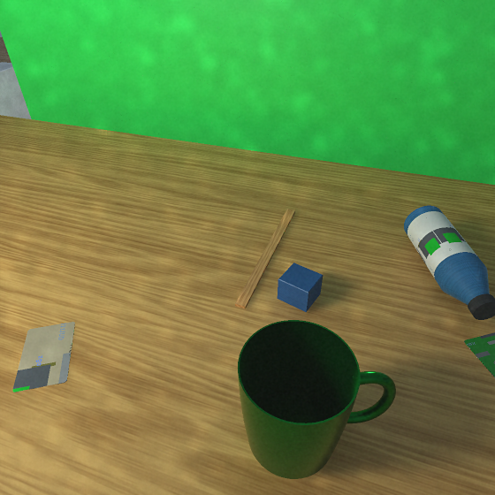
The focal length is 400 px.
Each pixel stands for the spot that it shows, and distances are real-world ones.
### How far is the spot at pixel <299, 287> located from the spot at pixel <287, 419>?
6.1 inches

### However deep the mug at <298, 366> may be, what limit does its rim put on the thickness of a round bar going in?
3.6 inches

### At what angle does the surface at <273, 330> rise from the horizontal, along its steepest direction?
89°

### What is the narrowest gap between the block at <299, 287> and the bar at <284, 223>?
1.3 inches

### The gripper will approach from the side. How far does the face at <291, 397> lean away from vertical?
90°

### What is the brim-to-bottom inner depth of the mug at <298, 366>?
3.9 inches

